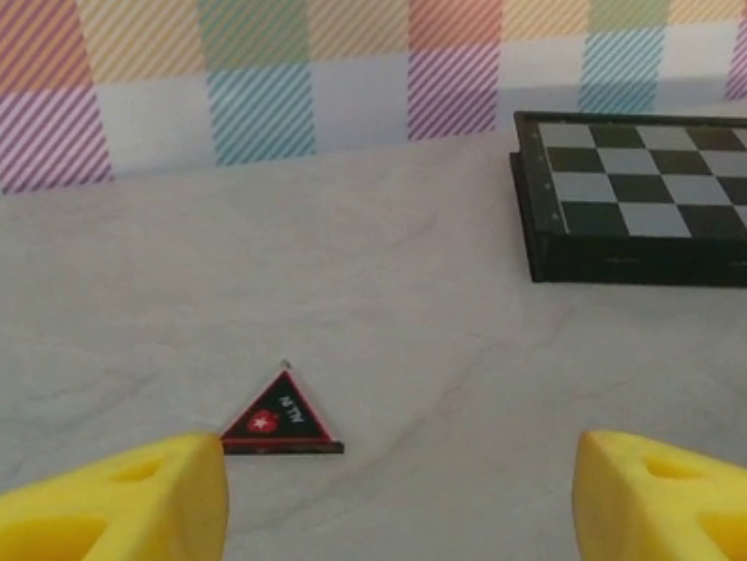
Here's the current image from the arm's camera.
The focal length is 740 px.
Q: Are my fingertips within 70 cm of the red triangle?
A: yes
